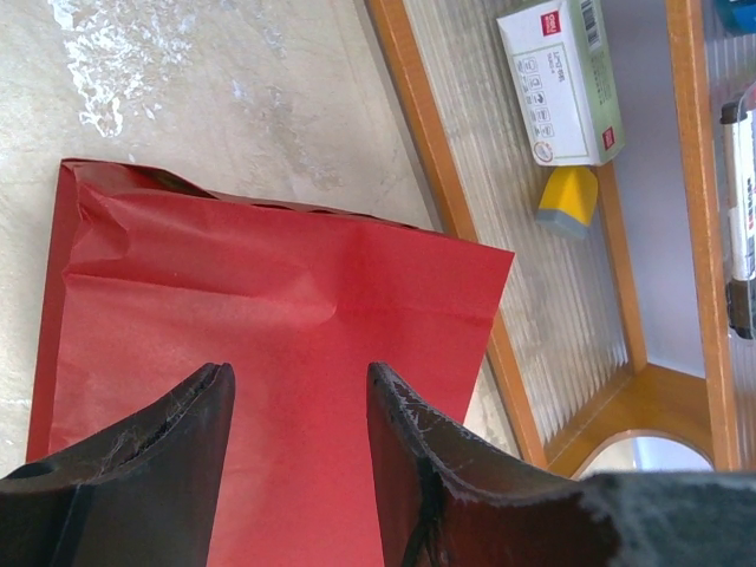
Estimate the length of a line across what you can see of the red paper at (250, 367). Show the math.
True size ≈ 15.9 cm
Edge pixels: (212, 535), (287, 209)
Size in pixels = √((287 - 212)² + (535 - 209)²) = 335 px
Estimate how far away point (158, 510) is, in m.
0.080
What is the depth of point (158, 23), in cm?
25.6
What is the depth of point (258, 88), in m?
0.289
